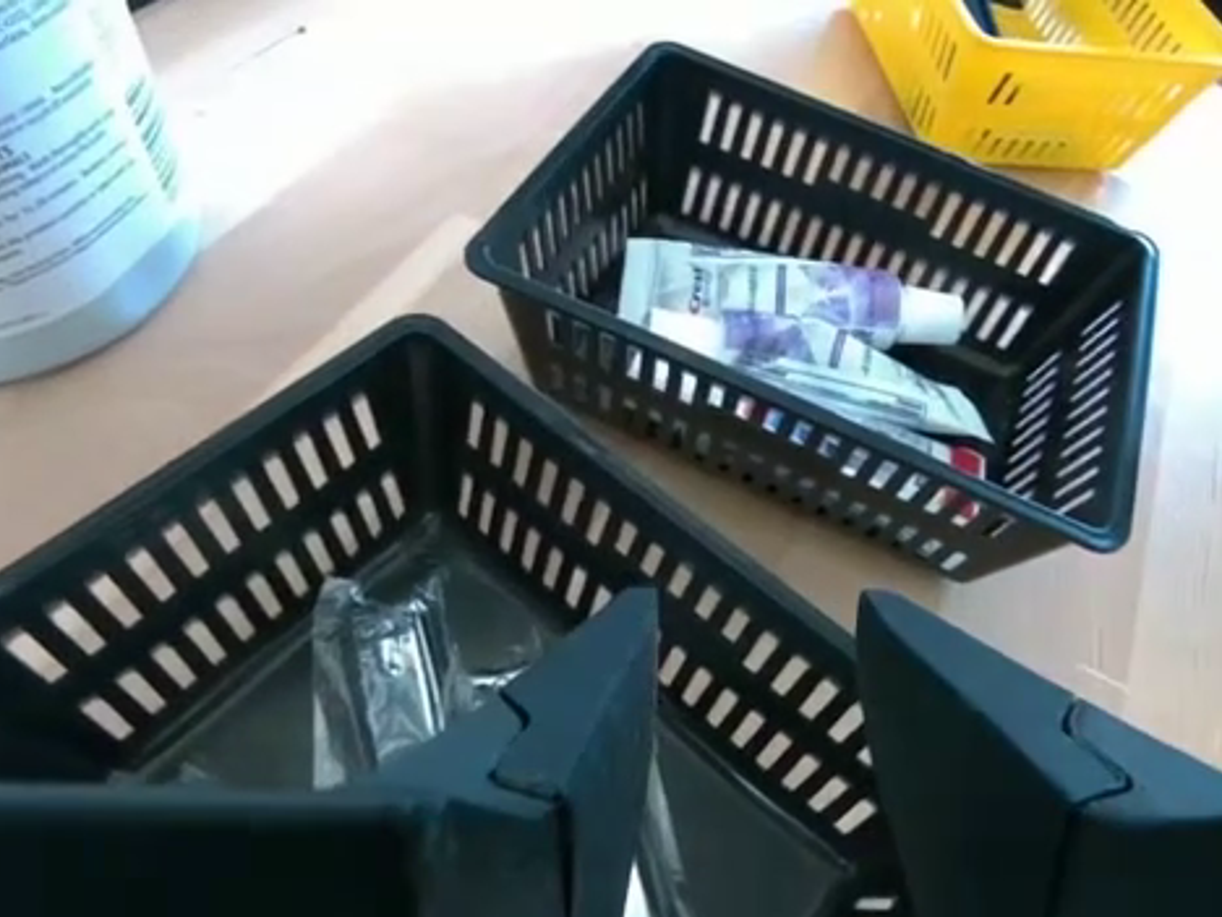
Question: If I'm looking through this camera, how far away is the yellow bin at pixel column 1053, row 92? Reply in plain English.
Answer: Depth: 0.300 m.

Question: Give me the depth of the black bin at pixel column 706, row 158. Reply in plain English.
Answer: Depth: 0.260 m.

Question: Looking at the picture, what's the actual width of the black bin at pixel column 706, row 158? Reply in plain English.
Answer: Close to 0.154 m.

